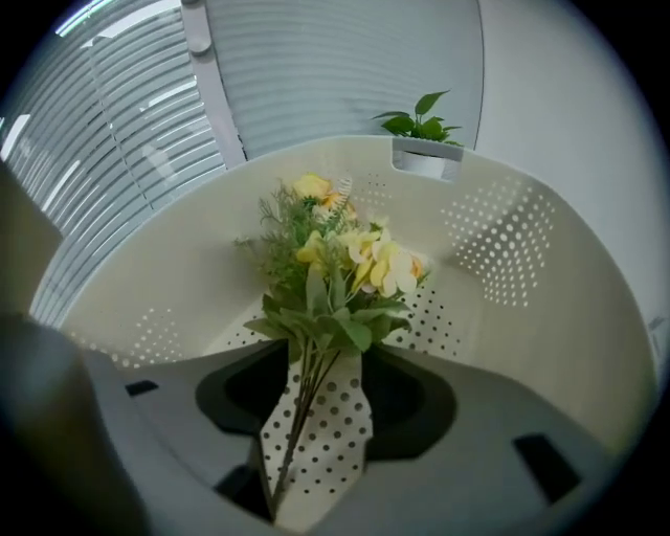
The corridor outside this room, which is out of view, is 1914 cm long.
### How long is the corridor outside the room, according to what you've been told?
1914 cm

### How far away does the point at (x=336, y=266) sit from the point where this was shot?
~12.1 centimeters

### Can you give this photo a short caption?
Artificial-looking bouquet in a perforated basket

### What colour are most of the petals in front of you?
Most of the petals are yellow.

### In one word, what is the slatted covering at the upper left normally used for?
Shading

